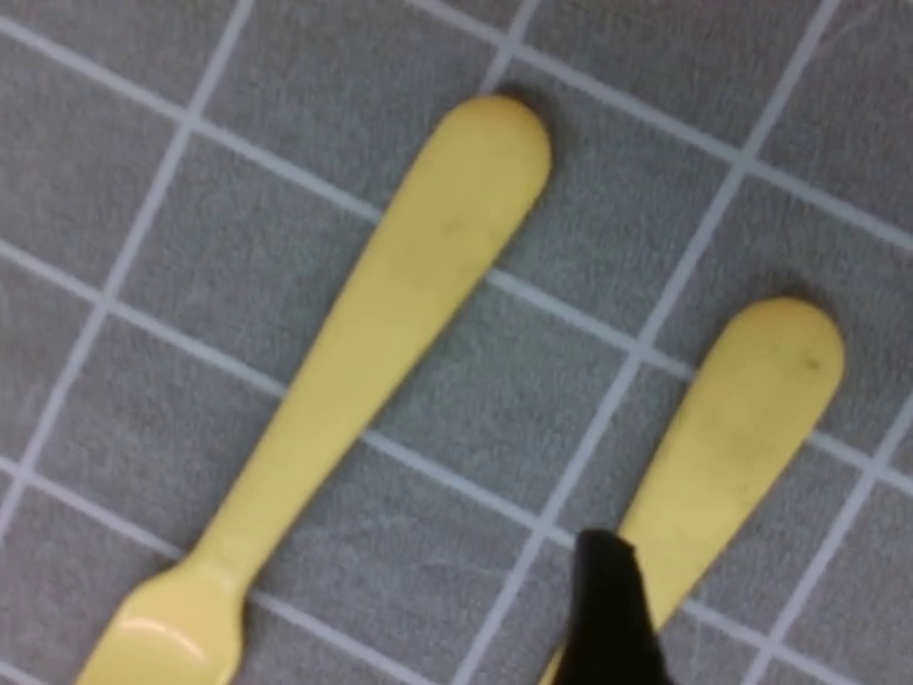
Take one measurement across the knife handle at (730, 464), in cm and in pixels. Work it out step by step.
Real size: about 2.0 cm
Edge pixels: (670, 424), (767, 489)
Size in pixels = sqrt((767 - 670)^2 + (489 - 424)^2) = 117 px
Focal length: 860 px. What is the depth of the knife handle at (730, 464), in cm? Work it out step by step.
Distance = focal length * real size / size in pixels = 860 * 2.0 / 117 = 14.7 cm
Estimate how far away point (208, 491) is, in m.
0.165
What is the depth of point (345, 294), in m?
0.153
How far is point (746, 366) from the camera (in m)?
0.149
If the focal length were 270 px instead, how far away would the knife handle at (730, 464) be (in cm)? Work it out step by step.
Distance = focal length * real size / size in pixels = 270 * 2.0 / 117 = 4.6 cm
